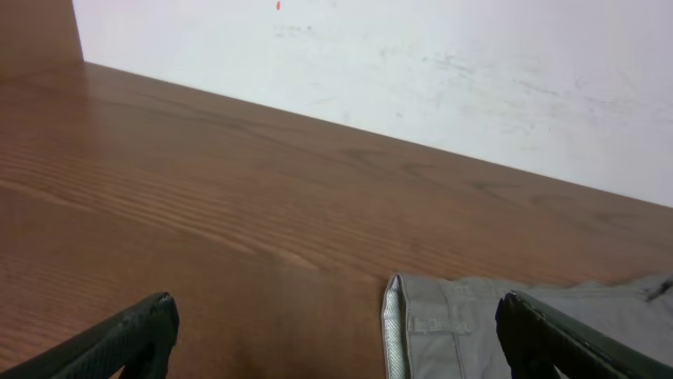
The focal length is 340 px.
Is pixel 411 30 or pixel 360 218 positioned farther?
pixel 411 30

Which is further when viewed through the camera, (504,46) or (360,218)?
(504,46)

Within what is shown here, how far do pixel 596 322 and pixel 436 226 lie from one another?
0.18 m

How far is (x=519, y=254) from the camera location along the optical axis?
399mm

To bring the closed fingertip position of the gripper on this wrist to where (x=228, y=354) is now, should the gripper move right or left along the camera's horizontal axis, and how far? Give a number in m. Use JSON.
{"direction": "left", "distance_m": 0.075}

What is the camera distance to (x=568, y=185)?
585 millimetres

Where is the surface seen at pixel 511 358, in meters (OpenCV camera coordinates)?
(0.045, 0.044, 0.088)

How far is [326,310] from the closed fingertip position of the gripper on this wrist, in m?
0.20

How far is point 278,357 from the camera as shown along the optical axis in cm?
24.1

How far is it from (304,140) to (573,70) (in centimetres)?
41.8

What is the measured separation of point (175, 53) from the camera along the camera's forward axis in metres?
0.58

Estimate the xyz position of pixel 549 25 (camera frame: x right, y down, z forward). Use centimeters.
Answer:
(30.1, -23.5, 48.3)

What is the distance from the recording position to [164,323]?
8.9 cm

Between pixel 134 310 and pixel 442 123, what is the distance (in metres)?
0.56

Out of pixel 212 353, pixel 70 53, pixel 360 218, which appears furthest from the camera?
pixel 70 53

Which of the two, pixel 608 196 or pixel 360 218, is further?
pixel 608 196

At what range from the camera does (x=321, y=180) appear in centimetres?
44.4

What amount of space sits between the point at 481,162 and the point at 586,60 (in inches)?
8.16

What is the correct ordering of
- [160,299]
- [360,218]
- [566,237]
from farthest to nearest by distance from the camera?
[566,237], [360,218], [160,299]

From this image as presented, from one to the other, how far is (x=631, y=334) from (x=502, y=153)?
33.0 cm

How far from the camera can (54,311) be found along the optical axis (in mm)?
235

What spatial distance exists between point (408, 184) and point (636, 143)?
0.40 m

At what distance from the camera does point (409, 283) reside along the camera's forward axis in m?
0.32

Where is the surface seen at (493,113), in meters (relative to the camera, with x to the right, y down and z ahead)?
(0.252, -0.126, 0.554)

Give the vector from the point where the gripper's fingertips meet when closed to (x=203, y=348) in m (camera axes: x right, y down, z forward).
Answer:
(-0.093, 0.076, 0.140)

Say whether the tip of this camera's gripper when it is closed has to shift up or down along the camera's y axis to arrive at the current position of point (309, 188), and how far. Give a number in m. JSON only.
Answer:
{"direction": "up", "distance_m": 0.035}

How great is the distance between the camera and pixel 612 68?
1.635 feet
